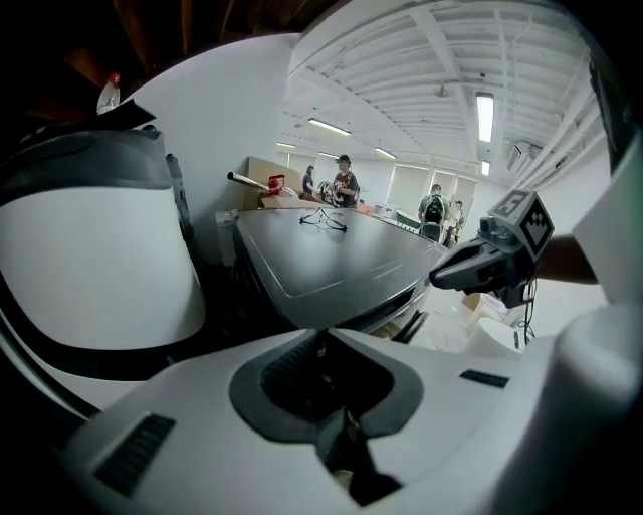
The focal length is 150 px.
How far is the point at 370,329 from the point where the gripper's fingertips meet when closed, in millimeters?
94

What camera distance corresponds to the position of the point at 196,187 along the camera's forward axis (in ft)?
3.216

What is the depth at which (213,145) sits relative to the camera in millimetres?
904

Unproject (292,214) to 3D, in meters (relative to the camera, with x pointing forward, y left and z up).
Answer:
(0.509, 0.099, 0.143)

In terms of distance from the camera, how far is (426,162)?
4.494 metres

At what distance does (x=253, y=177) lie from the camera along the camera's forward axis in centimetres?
114.6

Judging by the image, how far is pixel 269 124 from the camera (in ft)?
3.597

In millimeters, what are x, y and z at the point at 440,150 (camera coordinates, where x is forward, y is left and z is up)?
(3156, -3442, 3055)

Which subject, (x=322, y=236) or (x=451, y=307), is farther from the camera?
(x=451, y=307)

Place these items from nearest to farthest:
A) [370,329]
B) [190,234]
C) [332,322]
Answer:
[332,322]
[370,329]
[190,234]

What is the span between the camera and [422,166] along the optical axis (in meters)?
4.735

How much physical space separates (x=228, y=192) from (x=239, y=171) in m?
0.216

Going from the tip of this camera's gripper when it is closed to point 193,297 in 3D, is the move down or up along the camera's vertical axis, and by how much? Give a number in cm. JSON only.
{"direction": "down", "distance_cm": 3.4}

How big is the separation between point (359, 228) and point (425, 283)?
0.874 ft

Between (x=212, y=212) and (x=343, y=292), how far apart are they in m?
1.473

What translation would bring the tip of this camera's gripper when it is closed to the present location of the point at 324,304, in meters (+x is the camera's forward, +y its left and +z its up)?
(0.059, 0.005, -0.002)

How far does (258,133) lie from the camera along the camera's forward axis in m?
1.085

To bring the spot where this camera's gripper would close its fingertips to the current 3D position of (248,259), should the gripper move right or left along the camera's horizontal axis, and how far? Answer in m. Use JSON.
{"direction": "left", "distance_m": 0.132}

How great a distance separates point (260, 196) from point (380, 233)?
66.8 cm

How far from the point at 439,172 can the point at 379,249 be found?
6.755 m

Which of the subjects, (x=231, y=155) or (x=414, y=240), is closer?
(x=414, y=240)

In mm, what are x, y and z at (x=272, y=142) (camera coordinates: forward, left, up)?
(1213, 467, 1090)

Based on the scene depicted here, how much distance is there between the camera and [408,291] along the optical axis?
0.221 meters

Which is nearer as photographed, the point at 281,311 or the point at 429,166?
the point at 281,311

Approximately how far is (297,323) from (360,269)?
0.148m

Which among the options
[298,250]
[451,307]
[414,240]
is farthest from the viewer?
[451,307]

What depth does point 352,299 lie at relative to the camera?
0.600 feet
